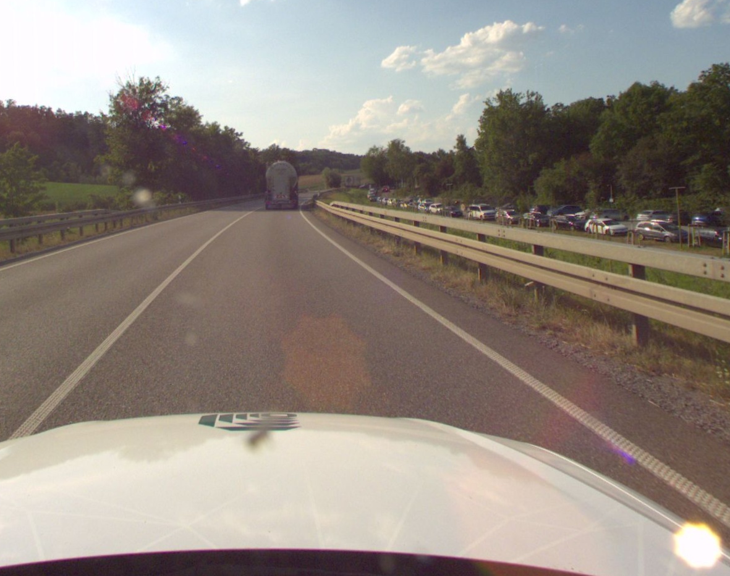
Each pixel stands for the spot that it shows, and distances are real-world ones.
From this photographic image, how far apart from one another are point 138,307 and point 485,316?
13.8 feet

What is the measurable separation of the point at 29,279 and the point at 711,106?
8853 centimetres

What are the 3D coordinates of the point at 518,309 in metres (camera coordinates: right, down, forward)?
(1.80, 0.22, 8.18)

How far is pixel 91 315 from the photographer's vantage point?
6828mm

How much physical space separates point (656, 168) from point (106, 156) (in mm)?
67725

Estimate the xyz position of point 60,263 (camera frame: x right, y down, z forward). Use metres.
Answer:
(-6.27, -0.39, 11.47)

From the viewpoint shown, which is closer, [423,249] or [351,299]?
[351,299]

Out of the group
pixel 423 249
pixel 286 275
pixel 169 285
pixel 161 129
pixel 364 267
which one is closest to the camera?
pixel 169 285

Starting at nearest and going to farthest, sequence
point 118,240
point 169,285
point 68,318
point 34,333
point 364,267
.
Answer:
1. point 34,333
2. point 68,318
3. point 169,285
4. point 364,267
5. point 118,240

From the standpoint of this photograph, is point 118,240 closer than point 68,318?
No

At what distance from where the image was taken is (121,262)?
472 inches

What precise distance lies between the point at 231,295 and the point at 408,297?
7.99 ft

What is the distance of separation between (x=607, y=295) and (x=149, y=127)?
52.8m

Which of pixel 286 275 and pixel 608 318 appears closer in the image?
pixel 608 318

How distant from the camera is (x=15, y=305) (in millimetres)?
7270

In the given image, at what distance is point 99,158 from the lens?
169 ft

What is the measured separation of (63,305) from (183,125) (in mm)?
56452

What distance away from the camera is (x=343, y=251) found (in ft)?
47.9

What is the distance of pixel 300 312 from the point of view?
739cm

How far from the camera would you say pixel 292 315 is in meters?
7.13

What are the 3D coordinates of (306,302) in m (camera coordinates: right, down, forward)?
(-0.80, 0.19, 7.90)

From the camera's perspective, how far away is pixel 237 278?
32.6 ft

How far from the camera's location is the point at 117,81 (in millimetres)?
51338
